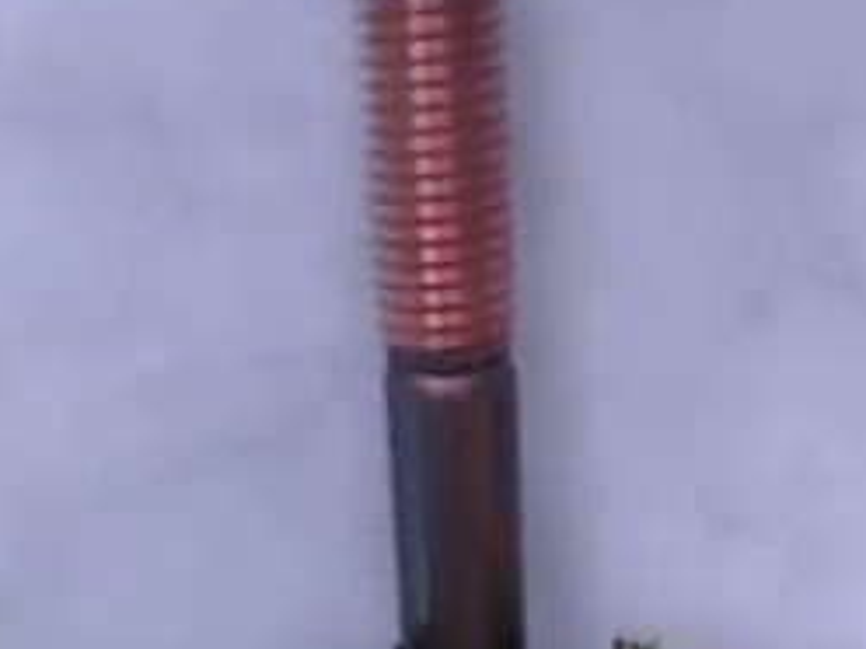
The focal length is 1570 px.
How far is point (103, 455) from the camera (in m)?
0.129
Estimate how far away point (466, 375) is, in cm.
12.1
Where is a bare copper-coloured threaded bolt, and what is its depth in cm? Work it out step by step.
Location: (438, 151)
Opposite edges: (368, 155), (504, 148)
Size in pixels = sqrt((504 - 368)**2 + (155 - 148)**2) = 136 px
Real size ~ 1.0 cm
Distance from the camera = focal length * real size / size in pixels = 1570 * 1.0 / 136 = 11.5 cm
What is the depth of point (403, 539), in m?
0.127
